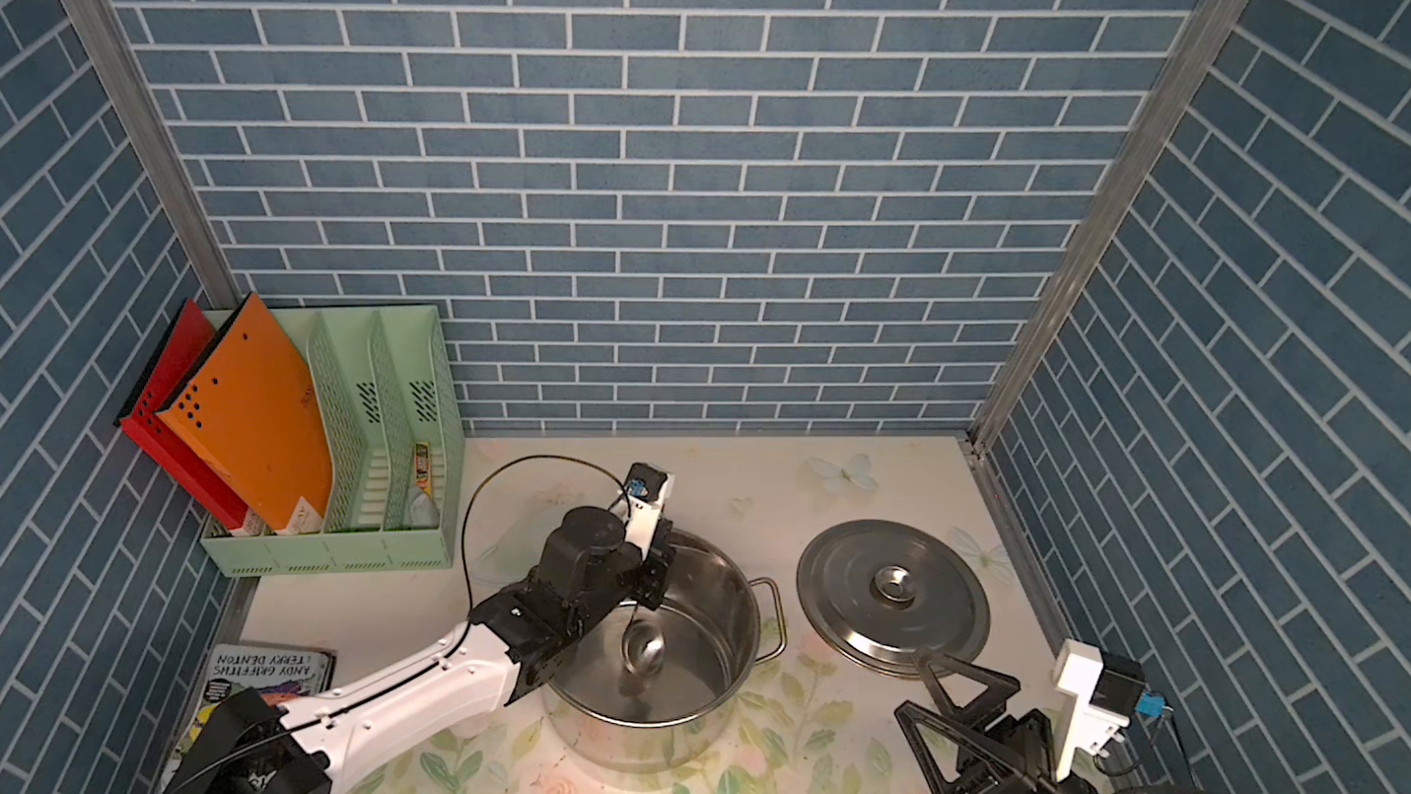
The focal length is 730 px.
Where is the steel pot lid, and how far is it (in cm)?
(892, 599), 100.8 cm
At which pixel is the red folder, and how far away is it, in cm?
(140, 419), 84.0 cm
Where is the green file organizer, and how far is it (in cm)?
(388, 394), 111.4 cm
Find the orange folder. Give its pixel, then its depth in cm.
(253, 408), 102.6 cm
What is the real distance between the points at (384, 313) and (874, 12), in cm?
69.8
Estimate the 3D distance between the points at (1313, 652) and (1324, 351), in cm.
28.3
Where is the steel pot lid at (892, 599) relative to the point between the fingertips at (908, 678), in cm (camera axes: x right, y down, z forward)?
16.4, 0.3, 45.4
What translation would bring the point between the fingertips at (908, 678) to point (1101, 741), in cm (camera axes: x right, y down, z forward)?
11.2, 3.1, -5.3
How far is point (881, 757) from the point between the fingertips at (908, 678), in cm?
39.3
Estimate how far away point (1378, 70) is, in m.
0.629
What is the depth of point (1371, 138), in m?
0.632
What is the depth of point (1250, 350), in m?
0.754
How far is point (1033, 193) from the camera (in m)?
0.948
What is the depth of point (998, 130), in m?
0.887
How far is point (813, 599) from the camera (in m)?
1.033
